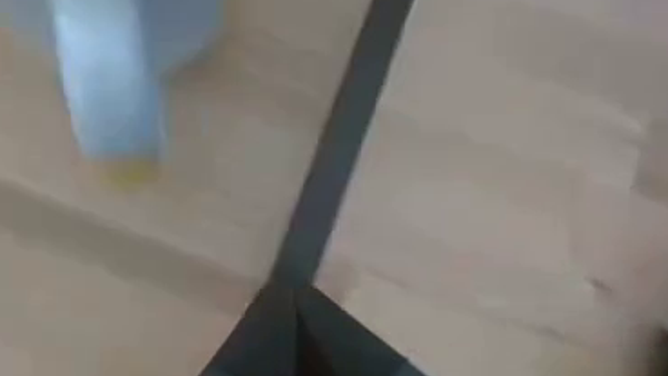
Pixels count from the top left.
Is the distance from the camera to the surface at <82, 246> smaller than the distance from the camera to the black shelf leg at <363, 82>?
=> Yes
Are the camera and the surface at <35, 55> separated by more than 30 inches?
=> No
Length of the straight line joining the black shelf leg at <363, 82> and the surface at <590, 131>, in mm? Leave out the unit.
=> 136
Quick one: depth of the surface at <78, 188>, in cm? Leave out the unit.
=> 31.7
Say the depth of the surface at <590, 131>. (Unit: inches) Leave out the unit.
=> 14.8
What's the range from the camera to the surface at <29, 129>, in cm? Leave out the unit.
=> 32.0
